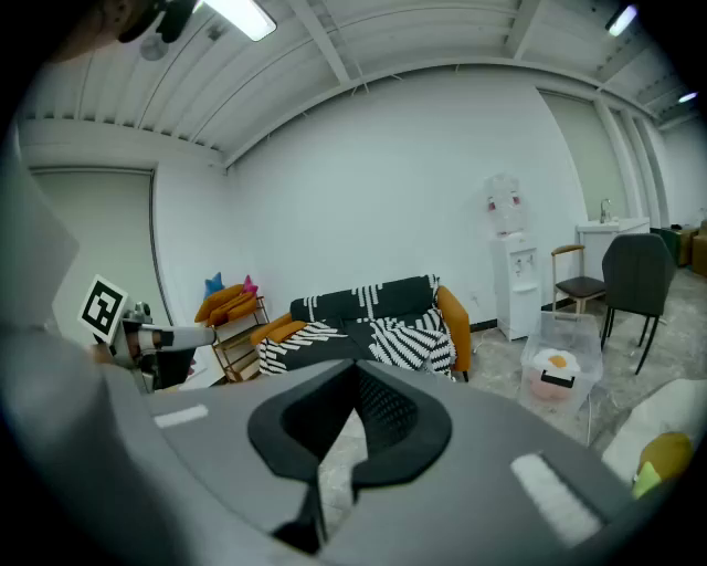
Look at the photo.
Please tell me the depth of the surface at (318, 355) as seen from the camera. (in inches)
approx. 44.2 inches
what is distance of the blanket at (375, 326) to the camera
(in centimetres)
approx. 119.0 centimetres
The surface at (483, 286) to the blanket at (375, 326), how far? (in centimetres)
approx. 104.8 centimetres
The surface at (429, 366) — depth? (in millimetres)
approx. 828 millimetres
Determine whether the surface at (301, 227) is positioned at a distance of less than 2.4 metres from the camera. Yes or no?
yes
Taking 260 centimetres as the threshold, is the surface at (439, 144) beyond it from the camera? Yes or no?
no
